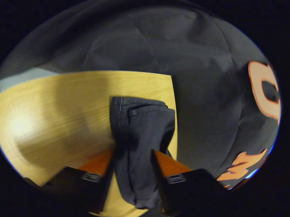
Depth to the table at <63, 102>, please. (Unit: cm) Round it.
9 centimeters
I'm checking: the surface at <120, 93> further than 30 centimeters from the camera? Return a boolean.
False
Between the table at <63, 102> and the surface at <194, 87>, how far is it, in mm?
498 millimeters
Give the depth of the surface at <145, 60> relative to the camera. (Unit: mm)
457 millimeters
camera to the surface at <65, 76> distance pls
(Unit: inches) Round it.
3 inches
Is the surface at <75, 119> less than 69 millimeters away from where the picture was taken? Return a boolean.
False
